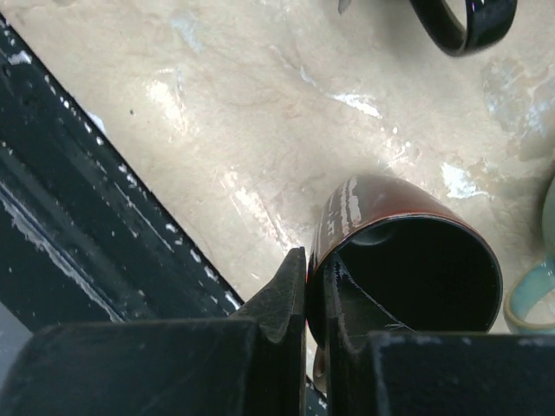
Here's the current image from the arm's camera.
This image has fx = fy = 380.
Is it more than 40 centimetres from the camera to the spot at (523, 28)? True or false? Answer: False
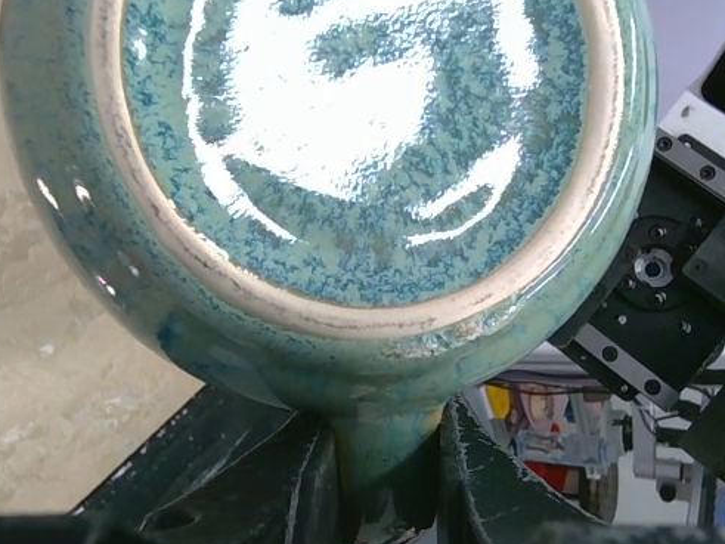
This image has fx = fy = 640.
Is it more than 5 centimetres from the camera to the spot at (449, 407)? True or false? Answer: True
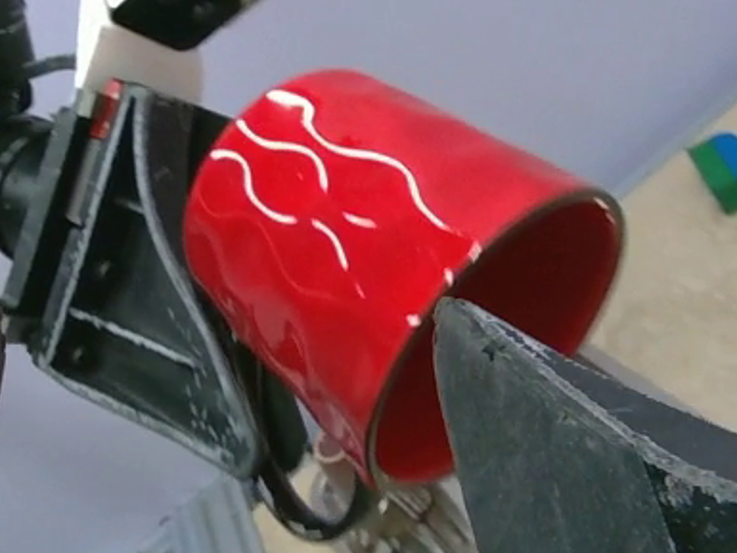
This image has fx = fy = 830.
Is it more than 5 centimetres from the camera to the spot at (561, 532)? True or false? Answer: True
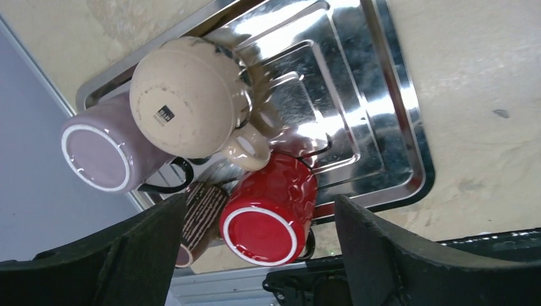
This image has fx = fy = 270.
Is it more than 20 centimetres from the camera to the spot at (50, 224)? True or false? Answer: True
